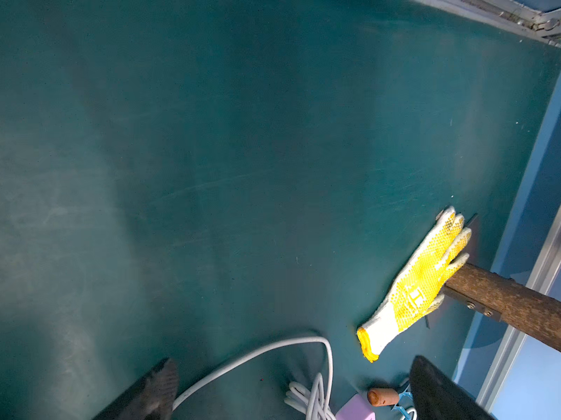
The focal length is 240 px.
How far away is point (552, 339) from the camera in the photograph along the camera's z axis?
254 mm

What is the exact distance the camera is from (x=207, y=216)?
15.3cm

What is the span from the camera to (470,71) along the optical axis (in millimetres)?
243

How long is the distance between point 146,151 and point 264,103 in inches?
2.82

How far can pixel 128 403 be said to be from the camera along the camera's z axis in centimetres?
6.8

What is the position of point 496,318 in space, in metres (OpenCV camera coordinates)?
(0.299, 0.140, 0.299)

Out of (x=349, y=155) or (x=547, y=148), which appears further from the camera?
(x=547, y=148)

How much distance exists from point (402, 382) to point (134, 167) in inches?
20.12

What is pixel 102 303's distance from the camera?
0.14 meters

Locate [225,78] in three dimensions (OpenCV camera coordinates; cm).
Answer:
(-3.0, -6.8, 13.8)

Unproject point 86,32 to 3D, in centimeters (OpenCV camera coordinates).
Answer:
(-8.1, -7.0, 11.0)

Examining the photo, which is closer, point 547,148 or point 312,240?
point 312,240

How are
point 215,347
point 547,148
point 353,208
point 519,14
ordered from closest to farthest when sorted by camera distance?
1. point 215,347
2. point 353,208
3. point 519,14
4. point 547,148

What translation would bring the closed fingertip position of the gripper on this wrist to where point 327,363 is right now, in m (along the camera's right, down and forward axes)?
(0.050, 0.111, 0.170)

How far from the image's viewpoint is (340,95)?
176mm

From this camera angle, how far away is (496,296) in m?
0.30

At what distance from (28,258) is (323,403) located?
284mm

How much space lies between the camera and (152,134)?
129mm

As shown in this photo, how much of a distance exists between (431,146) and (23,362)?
0.35m

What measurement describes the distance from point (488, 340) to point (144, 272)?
0.72m

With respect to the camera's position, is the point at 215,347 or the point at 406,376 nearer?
the point at 215,347

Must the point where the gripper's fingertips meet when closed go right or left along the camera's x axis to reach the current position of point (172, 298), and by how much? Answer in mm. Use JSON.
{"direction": "left", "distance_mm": 76}

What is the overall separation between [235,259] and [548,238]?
534 millimetres

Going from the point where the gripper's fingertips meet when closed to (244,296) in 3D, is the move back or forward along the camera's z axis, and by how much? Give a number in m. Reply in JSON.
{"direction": "forward", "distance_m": 0.092}

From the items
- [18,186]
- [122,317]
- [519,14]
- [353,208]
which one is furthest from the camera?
[519,14]

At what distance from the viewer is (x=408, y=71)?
0.662 ft

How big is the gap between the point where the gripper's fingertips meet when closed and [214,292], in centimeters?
9.4
